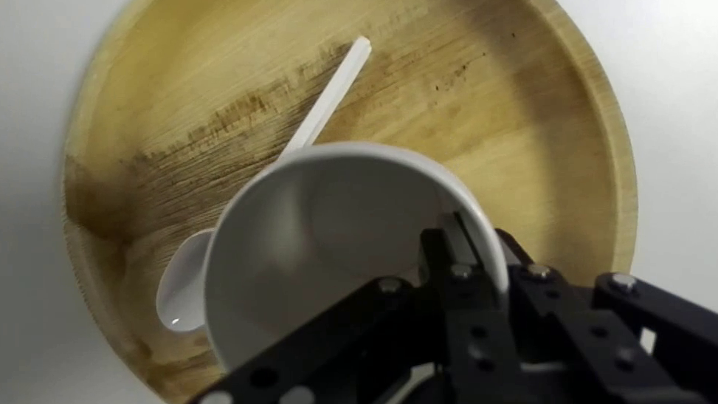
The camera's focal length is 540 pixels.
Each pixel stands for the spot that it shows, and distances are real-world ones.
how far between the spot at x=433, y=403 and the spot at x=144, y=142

220 millimetres

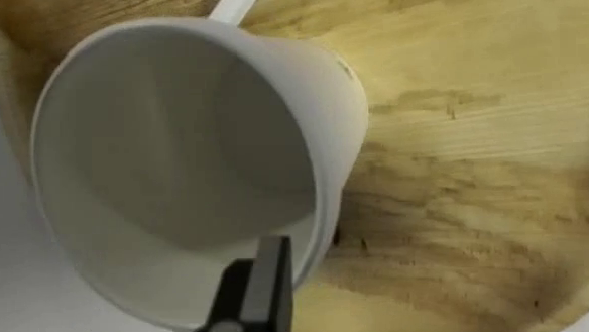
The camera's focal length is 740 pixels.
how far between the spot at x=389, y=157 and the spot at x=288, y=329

138 millimetres

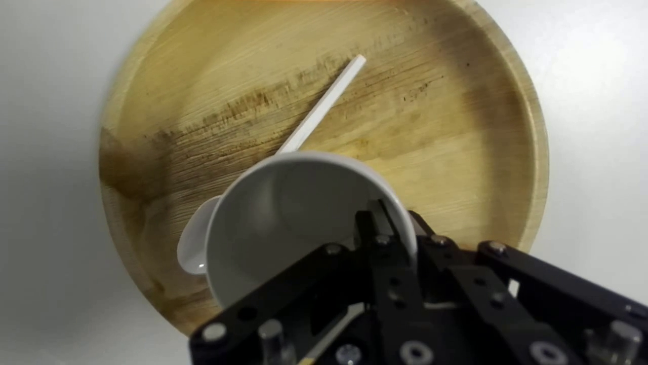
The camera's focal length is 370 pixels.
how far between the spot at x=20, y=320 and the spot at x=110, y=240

112 millimetres

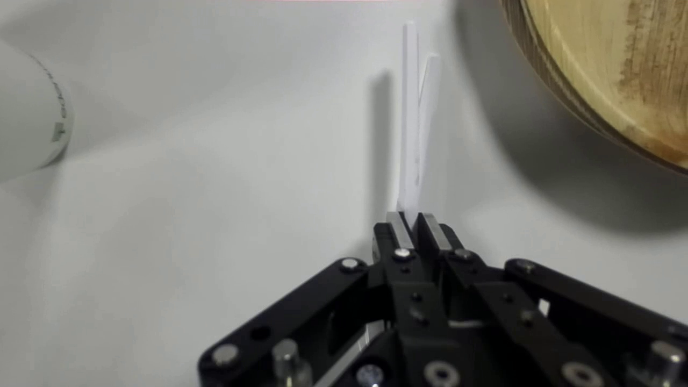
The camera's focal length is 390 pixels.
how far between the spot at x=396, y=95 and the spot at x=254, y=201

89 millimetres

